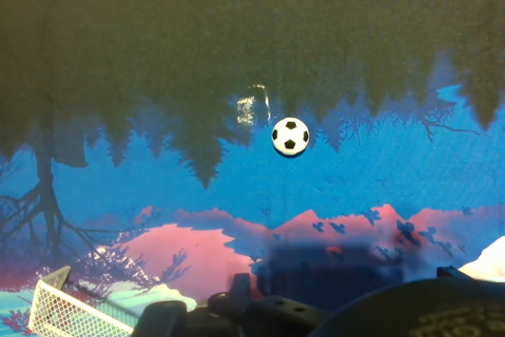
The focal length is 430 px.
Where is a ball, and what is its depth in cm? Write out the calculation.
Pixel: (290, 131)
Opposite edges: (290, 117), (290, 155)
Span in the image = 155 - 117 = 38 px
True span ≈ 3.5 cm
Distance from the camera = focal length × true span / span in the image = 430 × 3.5 / 38 = 39.6 cm
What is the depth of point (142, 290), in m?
0.43
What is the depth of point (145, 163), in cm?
42.7
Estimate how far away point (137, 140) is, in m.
0.43
